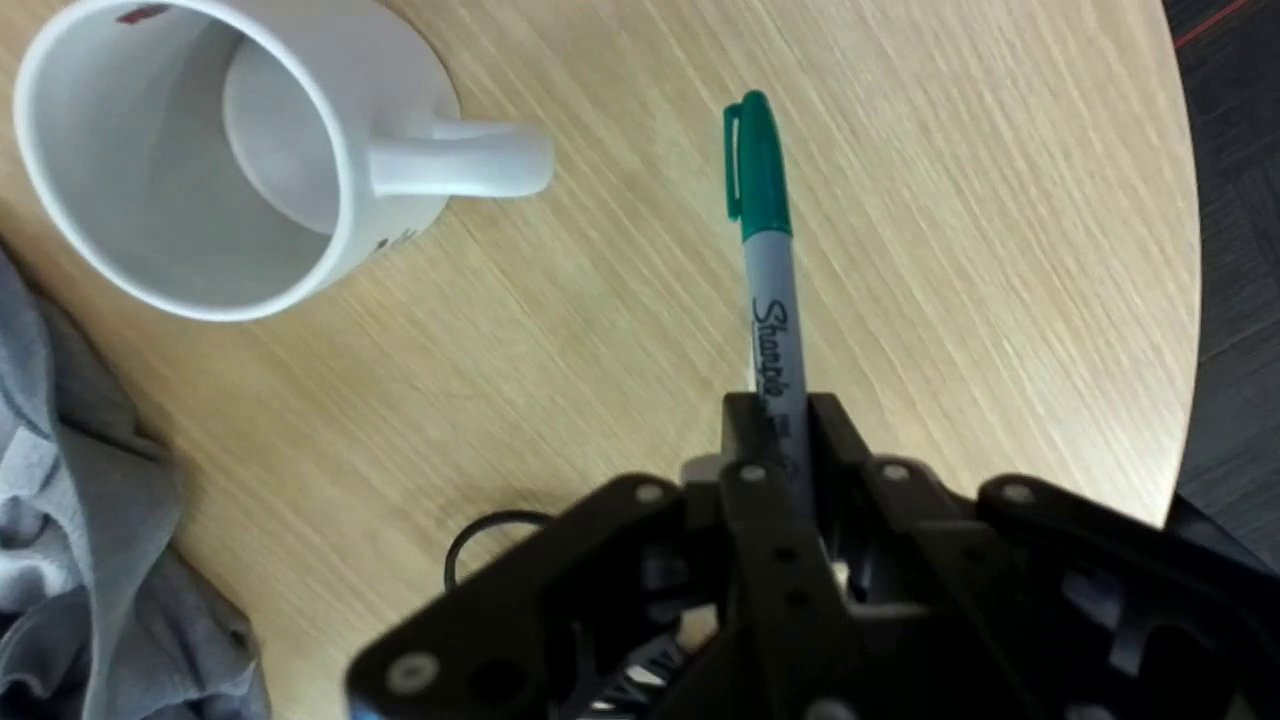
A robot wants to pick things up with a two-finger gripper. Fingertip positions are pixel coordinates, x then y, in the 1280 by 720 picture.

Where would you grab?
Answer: [[459, 503], [497, 546]]

